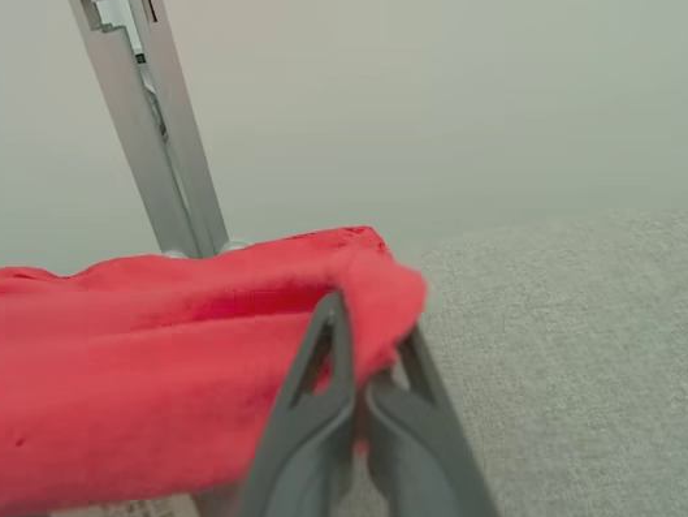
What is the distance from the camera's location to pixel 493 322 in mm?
285

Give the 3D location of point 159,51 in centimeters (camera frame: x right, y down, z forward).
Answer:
(-16.8, -18.9, 58.1)

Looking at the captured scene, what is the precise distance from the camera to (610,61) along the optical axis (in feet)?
1.917

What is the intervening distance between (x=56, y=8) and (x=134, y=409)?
0.560 m

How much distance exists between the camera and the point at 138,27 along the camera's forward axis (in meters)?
0.570

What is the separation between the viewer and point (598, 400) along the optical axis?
0.235 metres

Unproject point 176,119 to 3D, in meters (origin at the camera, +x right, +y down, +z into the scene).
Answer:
(-0.160, -0.134, 0.612)

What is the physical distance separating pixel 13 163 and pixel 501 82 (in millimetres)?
482

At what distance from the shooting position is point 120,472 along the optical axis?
4.15 inches

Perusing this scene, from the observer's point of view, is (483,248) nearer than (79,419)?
No

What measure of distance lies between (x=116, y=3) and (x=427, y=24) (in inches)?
10.83

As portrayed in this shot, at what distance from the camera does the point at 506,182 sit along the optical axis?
643 millimetres

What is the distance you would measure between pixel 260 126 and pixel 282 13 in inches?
4.20

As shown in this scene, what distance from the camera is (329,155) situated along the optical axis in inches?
24.77

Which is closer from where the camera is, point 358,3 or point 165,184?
point 358,3

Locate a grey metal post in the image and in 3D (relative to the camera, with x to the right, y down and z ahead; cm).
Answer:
(112,35), at (-20.8, -20.1, 57.3)

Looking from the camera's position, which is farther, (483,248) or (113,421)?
(483,248)

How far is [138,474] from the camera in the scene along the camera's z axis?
4.15 inches
